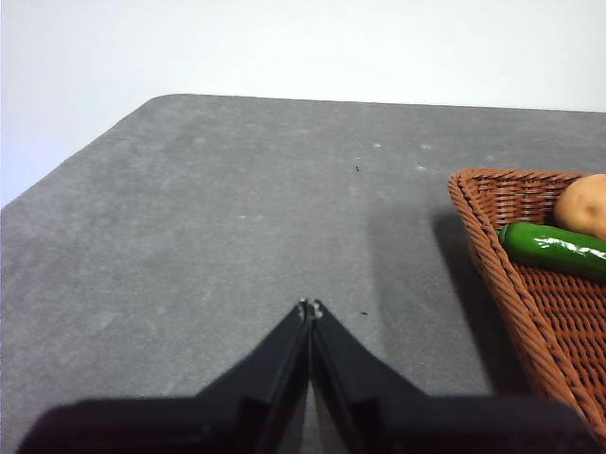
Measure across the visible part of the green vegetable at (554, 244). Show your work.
Physical span ≈ 3.1 cm
Edge pixels: (549, 267), (558, 228)
Span in the image = √((558 - 549)² + (267 - 228)²) = 40 px
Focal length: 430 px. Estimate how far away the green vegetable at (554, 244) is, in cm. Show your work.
Distance = focal length × physical span / span in the image = 430 × 3.1 / 40 = 33.3 cm
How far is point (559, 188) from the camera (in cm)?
35.9
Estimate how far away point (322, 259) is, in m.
0.35
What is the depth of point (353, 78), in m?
0.72
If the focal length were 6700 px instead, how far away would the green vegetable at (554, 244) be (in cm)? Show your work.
Distance = focal length × physical span / span in the image = 6700 × 3.1 / 40 = 519.2 cm
